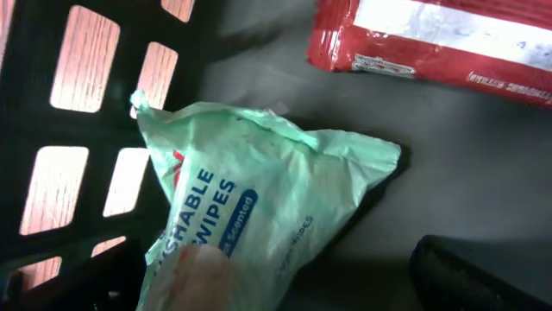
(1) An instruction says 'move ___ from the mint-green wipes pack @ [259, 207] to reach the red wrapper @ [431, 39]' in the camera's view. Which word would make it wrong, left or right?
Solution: left
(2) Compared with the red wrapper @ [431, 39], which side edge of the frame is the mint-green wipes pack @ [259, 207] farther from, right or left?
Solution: right
